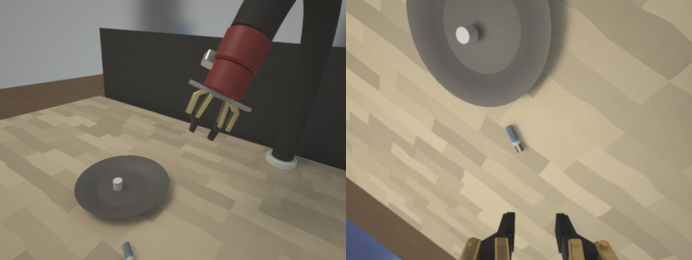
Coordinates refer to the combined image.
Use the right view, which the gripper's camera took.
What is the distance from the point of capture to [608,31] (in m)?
0.250

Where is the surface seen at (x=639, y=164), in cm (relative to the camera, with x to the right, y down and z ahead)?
(18.1, 5.2, 31.4)

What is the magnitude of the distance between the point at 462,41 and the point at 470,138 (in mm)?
186

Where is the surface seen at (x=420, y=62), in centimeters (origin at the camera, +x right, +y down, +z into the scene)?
(-17.3, -11.9, 38.1)

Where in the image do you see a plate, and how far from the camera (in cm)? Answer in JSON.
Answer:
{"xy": [495, 49], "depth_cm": 31.0}

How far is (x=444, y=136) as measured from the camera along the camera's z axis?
45.0cm

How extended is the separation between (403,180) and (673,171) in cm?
62.9

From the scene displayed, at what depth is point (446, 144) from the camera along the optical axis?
0.461m

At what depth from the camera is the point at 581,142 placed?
0.333 m

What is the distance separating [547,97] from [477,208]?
0.355m

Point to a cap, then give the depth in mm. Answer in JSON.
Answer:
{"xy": [467, 34], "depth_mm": 291}

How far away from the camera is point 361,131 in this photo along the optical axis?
56.7cm

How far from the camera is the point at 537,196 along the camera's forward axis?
0.430 m

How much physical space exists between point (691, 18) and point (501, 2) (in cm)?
21.6

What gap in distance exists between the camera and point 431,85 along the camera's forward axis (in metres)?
0.397

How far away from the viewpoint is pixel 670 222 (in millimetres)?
340

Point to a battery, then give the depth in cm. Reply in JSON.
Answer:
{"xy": [514, 138], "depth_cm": 36.5}
